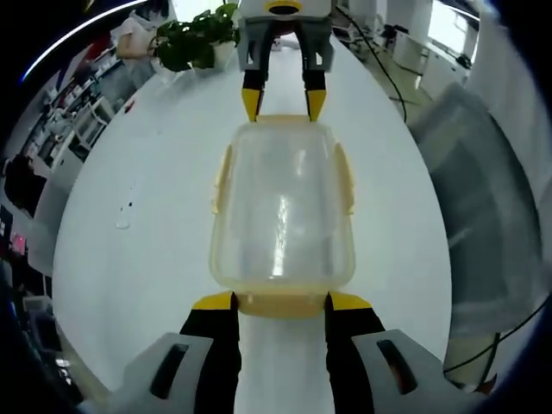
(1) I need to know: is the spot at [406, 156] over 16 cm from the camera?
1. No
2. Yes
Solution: 2.
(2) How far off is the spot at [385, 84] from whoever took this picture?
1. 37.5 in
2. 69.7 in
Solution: 2.
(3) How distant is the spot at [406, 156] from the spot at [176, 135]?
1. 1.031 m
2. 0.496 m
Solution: 2.
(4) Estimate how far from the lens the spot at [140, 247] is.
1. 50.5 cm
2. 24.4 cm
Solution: 2.
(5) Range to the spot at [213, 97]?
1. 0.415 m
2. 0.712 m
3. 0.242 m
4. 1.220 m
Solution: 1.
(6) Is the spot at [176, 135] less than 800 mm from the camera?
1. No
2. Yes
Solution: 2.
